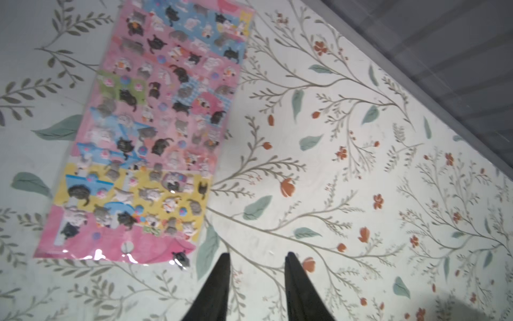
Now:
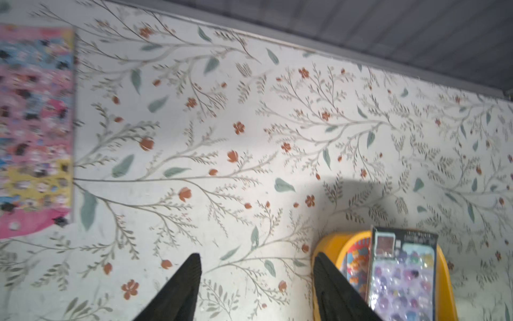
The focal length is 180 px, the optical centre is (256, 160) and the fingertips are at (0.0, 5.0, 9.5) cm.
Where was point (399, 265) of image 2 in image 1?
out of view
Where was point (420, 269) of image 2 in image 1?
out of view
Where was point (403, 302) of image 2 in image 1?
out of view
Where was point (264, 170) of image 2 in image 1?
[388, 262]
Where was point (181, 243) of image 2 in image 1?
out of view
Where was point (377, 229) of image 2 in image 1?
out of view
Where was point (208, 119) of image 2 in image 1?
[352, 179]
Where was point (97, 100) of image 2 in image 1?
[252, 113]
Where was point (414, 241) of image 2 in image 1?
out of view
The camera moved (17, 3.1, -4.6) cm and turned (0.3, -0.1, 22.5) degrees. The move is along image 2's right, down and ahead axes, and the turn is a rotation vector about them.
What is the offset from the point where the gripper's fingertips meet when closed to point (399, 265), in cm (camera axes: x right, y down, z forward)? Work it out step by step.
Match in image 1: out of view, so can't triangulate
Depth ≈ 20.5 cm
Right of the camera ≈ 16.4 cm
Down from the camera ≈ 11.2 cm
Offset = (right, down, depth) − fingertips = (16.4, 11.2, 20.5) − (0.0, 5.0, 9.5) = (16.4, 6.2, 11.0) cm
Between the fingers? no
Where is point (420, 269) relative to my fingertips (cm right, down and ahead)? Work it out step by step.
Match in image 1: out of view, so can't triangulate
Depth ≈ 21.0 cm
Right of the camera ≈ 19.3 cm
Down from the camera ≈ 11.9 cm
Offset = (right, down, depth) − fingertips = (19.3, 11.9, 21.0) − (0.0, 5.0, 9.5) = (19.3, 6.9, 11.5) cm
Between the fingers? no
